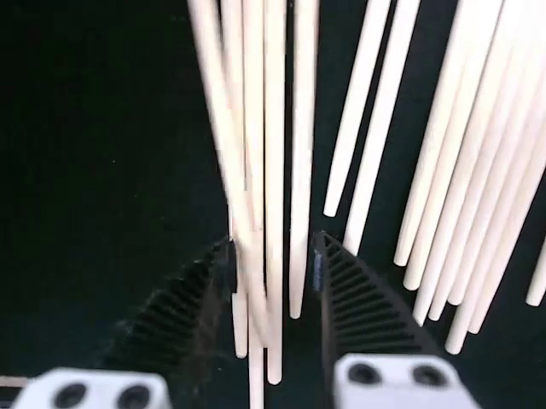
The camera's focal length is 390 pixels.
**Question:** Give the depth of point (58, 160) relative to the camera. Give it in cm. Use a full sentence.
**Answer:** The distance from the camera to point (58, 160) is 12.3 cm.

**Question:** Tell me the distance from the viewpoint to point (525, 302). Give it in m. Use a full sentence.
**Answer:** From the lens, point (525, 302) is about 0.150 m away.

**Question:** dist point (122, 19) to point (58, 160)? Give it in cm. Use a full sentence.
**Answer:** The vector from point (122, 19) to point (58, 160) has a length of 4.8 cm.

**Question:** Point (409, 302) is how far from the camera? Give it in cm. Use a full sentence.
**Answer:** Measured from the camera, point (409, 302) is 14.9 cm away.

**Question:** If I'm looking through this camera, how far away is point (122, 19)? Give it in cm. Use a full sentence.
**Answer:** Looking through the camera, point (122, 19) is about 10.8 cm away.

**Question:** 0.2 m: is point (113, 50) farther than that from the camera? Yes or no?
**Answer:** No

